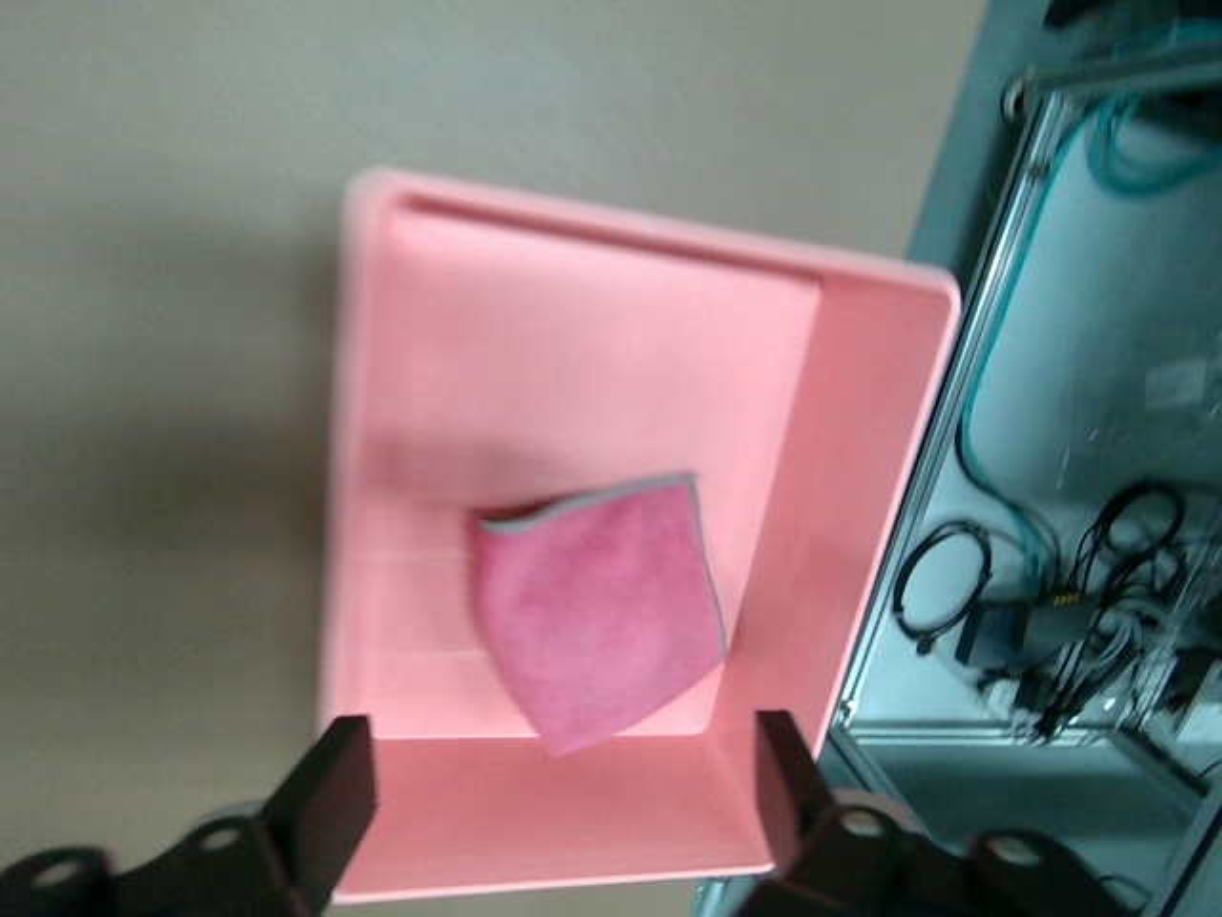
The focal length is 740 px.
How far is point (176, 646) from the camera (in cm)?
38.2
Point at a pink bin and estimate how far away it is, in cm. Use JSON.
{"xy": [867, 497], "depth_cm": 35.6}
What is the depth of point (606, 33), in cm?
33.1
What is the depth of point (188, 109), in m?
0.30
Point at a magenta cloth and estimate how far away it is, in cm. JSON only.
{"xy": [602, 612], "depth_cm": 39.9}
